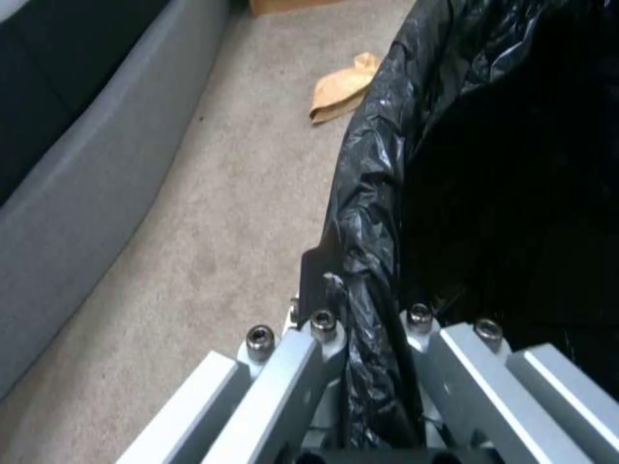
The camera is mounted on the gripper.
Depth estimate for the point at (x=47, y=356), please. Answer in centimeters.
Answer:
About 55 centimeters.
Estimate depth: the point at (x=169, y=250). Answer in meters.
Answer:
About 0.61 meters.
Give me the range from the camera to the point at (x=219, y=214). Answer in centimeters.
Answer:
About 63 centimeters.
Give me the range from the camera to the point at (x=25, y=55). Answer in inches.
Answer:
About 17 inches.
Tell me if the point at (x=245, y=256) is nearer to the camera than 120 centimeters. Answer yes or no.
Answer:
Yes.
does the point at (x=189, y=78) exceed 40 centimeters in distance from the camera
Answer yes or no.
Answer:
Yes.
